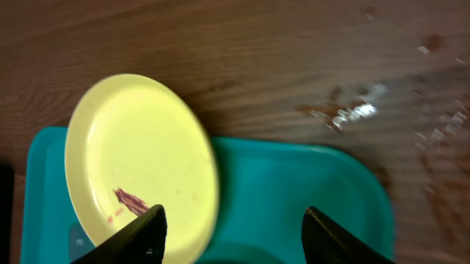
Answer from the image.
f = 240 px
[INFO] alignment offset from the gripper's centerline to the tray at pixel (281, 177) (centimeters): right: 3.9, down: 4.2
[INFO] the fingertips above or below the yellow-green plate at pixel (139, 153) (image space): below
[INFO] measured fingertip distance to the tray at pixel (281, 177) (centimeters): 10.4
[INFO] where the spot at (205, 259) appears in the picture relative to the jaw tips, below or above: below
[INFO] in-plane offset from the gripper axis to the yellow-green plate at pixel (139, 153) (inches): left: 3.8, down: 2.1
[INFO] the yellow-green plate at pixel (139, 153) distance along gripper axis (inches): 5.6
